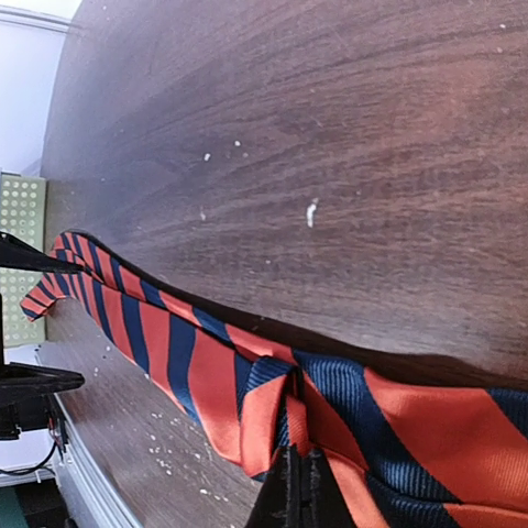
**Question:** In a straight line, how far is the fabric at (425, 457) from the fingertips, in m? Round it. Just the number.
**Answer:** 0.03

